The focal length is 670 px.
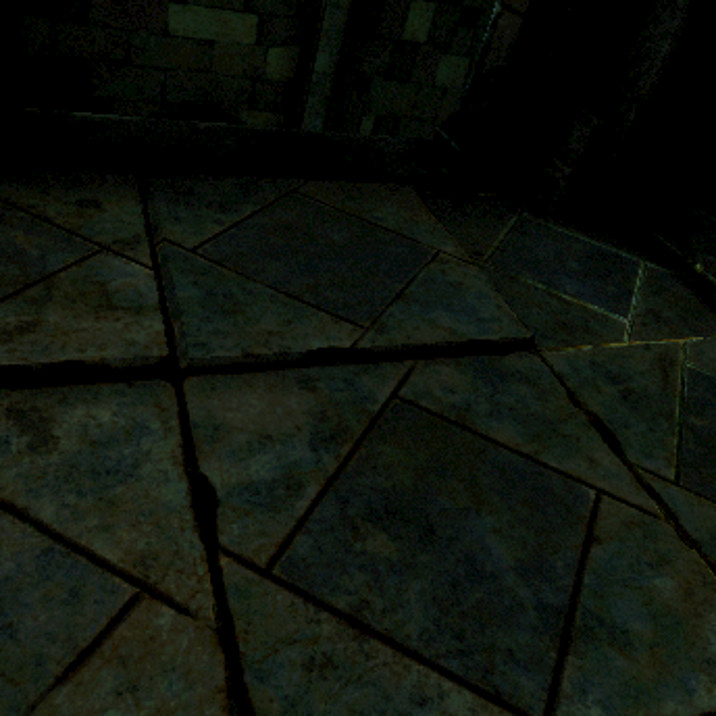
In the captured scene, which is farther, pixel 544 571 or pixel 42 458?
pixel 544 571

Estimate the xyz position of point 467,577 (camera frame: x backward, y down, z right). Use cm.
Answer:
(-131, 40, 20)

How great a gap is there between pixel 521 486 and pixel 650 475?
0.36 m

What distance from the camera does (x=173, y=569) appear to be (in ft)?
3.89

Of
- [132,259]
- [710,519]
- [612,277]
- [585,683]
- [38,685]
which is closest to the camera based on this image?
[38,685]

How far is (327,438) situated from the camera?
4.86 feet

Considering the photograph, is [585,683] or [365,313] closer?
[585,683]

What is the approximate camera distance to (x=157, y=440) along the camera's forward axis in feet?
4.49

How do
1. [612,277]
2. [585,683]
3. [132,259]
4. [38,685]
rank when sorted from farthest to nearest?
[612,277] > [132,259] > [585,683] > [38,685]

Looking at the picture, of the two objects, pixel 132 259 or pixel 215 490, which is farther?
pixel 132 259

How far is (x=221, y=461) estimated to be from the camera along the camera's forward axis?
137 cm

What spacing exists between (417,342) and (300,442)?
457mm

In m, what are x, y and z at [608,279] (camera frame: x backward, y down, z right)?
(-2.40, -0.29, 0.90)

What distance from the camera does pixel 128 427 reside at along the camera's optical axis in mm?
1375

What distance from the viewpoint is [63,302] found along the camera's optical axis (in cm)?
153

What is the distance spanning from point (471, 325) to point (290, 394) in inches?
23.2

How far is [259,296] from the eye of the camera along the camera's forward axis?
173 centimetres

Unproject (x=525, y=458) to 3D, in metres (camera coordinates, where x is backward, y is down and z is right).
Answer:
(-1.58, 0.22, 0.38)

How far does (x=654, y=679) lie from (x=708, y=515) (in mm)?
478

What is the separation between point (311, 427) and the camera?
1.49m

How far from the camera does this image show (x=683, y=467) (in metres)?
1.69

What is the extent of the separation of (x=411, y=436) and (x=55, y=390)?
2.52 ft

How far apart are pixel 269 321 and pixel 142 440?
45 cm
